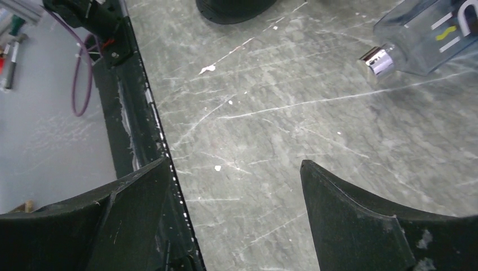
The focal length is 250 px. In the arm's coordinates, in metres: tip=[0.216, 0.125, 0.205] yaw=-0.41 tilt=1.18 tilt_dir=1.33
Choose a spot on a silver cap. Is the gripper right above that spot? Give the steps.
Silver cap: pixel (375, 62)
Going straight down, the gripper lands at: (296, 185)
Offset right in the picture ≈ 0.102 m
Offset up in the picture ≈ 0.114 m
Picture right, in the arm's axes = (cos(yaw), sin(yaw)) = (cos(-0.41), sin(-0.41)) = (0.917, -0.399)
Picture up, in the arm's axes = (-sin(yaw), cos(yaw)) = (0.399, 0.917)
Move = offset right * picture right + offset up * picture up = 0.102 * (0.917, -0.399) + 0.114 * (0.399, 0.917) = (0.139, 0.064) m
Goal = tip + move = (0.216, 0.125) + (0.139, 0.064) = (0.355, 0.189) m
Distance to move = sqrt(0.139^2 + 0.064^2) = 0.153 m
Lined up (within 0.02 m)? 0.153 >= 0.02, so no
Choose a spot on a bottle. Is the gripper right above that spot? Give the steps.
Bottle: pixel (427, 29)
Going straight down, the gripper lands at: (296, 185)
Offset right in the picture ≈ 0.145 m
Offset up in the picture ≈ 0.130 m
Picture right, in the arm's axes = (cos(yaw), sin(yaw)) = (cos(-0.41), sin(-0.41)) = (0.917, -0.399)
Picture up, in the arm's axes = (-sin(yaw), cos(yaw)) = (0.399, 0.917)
Move = offset right * picture right + offset up * picture up = 0.145 * (0.917, -0.399) + 0.130 * (0.399, 0.917) = (0.185, 0.061) m
Goal = tip + move = (0.216, 0.125) + (0.185, 0.061) = (0.401, 0.186) m
Distance to move = sqrt(0.185^2 + 0.061^2) = 0.195 m
Lined up (within 0.02 m)? 0.195 >= 0.02, so no
